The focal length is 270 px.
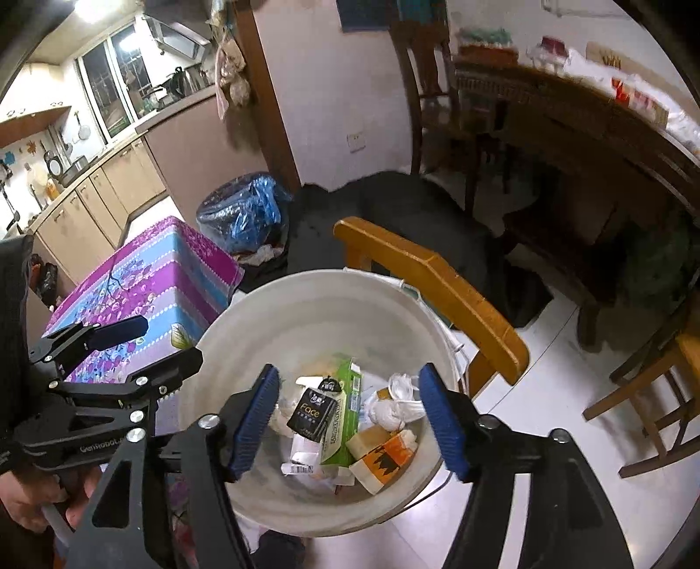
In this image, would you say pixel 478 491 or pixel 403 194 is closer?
pixel 478 491

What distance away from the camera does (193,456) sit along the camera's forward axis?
0.06 m

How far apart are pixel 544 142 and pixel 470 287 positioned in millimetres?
459

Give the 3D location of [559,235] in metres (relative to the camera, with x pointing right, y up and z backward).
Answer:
(0.759, 0.232, -0.734)

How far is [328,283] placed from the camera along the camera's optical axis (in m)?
0.28

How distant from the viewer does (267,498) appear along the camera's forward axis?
21.0 cm

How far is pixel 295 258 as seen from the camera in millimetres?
934

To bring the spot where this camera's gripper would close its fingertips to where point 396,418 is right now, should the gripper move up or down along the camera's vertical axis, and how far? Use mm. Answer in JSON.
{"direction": "down", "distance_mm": 106}

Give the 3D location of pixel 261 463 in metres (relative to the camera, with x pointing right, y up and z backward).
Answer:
(-0.119, -0.220, -0.299)

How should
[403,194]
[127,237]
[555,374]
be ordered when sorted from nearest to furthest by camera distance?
[555,374], [403,194], [127,237]

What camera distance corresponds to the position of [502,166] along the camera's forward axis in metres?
1.19

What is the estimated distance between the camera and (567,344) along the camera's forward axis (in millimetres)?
676

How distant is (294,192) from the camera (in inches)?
45.02

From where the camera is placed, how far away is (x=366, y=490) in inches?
11.03

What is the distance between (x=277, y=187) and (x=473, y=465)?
109.7cm

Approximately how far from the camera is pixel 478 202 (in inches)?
46.80

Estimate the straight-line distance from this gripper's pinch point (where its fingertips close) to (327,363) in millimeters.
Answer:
274

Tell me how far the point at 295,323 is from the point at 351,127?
1.10 m

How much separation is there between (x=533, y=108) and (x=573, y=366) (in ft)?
2.51

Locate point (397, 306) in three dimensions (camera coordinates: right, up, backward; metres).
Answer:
(0.046, -0.007, -0.256)

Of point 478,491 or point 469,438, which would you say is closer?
point 478,491

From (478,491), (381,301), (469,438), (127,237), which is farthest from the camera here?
(127,237)

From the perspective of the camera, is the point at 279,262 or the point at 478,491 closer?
the point at 478,491

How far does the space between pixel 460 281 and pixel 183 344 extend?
0.34 meters

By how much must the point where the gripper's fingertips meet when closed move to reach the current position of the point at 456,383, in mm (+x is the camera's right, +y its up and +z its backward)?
(80, -27, -57)

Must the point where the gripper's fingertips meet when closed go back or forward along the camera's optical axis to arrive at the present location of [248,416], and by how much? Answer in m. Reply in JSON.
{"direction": "back", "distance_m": 0.044}

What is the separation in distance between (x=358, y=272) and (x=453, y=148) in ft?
4.88
